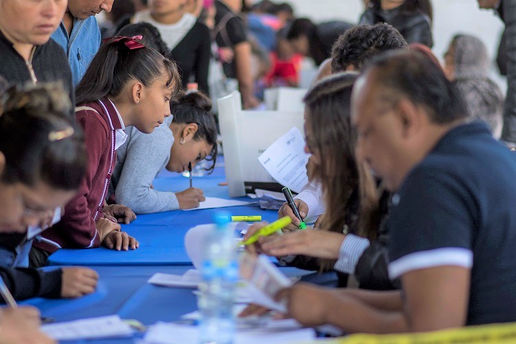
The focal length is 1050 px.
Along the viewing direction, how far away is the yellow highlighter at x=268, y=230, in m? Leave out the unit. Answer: 2.01
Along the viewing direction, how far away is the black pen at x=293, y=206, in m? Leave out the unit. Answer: 2.62
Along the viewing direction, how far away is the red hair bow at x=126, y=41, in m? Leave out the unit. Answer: 2.76
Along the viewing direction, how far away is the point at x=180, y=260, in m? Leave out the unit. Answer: 2.26
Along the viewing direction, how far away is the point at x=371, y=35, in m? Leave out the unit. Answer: 2.79
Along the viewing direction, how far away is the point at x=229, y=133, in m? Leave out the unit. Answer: 3.10
